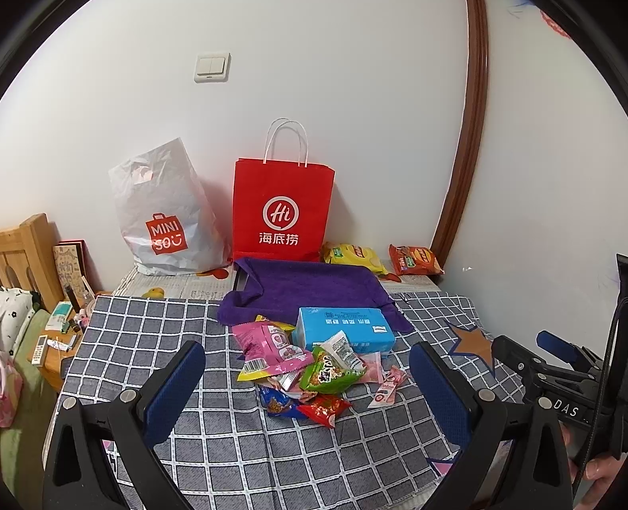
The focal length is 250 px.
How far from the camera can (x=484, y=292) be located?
0.630 m

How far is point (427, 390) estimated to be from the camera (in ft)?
0.268

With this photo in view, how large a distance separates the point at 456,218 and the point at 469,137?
0.962 feet

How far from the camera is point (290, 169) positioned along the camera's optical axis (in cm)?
53.0

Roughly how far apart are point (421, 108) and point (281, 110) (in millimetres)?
422

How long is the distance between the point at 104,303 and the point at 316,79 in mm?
722

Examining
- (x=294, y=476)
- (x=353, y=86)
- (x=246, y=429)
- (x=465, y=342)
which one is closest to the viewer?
(x=294, y=476)

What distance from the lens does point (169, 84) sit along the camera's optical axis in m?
0.438

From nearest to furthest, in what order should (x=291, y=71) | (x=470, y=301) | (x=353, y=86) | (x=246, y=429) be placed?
(x=246, y=429), (x=291, y=71), (x=353, y=86), (x=470, y=301)

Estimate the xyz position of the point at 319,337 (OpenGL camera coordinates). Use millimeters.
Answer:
(9, -126, -360)

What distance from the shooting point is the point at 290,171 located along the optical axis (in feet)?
1.744

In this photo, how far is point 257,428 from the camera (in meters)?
0.246

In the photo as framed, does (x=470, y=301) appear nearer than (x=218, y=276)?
No

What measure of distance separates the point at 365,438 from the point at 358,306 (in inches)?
11.85

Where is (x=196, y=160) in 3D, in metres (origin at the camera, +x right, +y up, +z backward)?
(-0.307, 0.255, -0.561)

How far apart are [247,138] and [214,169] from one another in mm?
117

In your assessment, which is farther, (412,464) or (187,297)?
(187,297)

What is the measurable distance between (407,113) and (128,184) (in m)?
0.751

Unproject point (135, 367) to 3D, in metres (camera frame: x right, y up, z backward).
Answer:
(-0.282, -0.172, -0.280)

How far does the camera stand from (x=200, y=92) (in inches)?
18.71

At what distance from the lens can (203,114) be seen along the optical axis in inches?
20.02

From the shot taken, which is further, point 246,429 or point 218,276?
point 218,276

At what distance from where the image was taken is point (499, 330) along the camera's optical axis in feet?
1.796
